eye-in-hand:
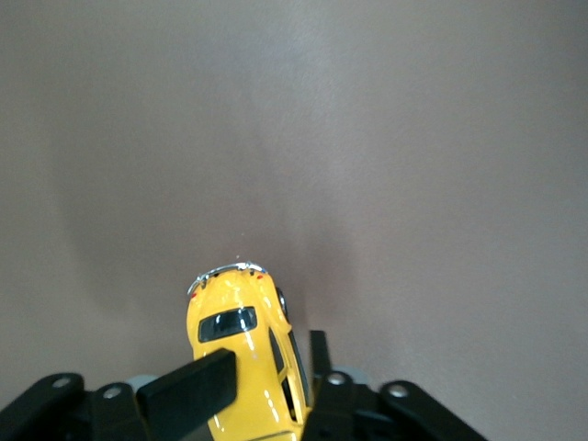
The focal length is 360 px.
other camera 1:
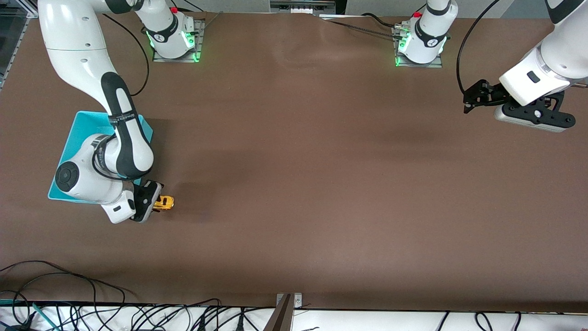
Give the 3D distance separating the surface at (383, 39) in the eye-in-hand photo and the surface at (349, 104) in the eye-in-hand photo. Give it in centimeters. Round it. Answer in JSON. {"value_cm": 4}
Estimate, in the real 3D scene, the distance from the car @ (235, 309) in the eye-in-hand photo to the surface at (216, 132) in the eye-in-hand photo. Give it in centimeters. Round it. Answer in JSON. {"value_cm": 9}
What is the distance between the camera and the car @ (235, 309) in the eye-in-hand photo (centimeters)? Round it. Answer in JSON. {"value_cm": 15}
